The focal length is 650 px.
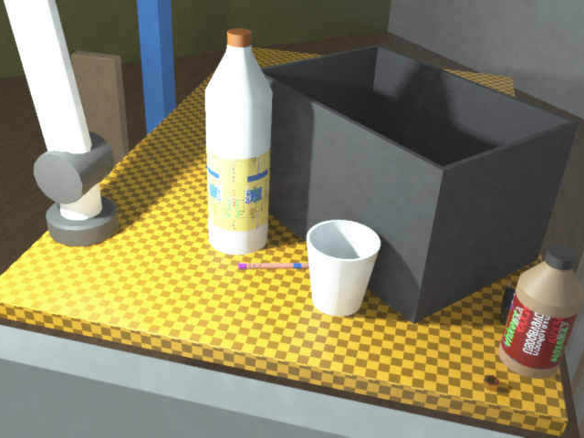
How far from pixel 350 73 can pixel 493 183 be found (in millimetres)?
385

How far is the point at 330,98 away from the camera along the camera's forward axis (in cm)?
108.3

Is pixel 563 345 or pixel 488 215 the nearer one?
pixel 563 345

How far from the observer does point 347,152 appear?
2.753 ft

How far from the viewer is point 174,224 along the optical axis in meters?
1.002

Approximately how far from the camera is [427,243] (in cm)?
76.6

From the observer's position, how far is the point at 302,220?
0.970 metres

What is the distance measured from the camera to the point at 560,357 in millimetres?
753

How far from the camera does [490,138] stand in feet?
3.161

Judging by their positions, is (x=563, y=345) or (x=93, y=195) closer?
(x=563, y=345)

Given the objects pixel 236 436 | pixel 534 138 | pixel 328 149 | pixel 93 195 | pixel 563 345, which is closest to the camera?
pixel 236 436

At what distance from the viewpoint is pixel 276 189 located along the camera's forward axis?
3.299 ft

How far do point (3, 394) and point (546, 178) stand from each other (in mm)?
745

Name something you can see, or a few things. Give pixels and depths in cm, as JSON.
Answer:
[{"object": "pen", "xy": [274, 265], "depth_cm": 91.1}, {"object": "nut", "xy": [493, 383], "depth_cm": 73.6}, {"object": "bottle", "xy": [542, 316], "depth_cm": 71.4}, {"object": "cup", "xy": [338, 275], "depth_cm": 78.9}]

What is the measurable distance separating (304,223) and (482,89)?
324mm

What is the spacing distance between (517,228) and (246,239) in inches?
14.70

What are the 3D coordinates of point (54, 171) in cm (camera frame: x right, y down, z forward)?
(-32.5, -6.6, 88.2)

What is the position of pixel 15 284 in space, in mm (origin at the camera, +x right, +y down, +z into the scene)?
(-368, 87, 858)
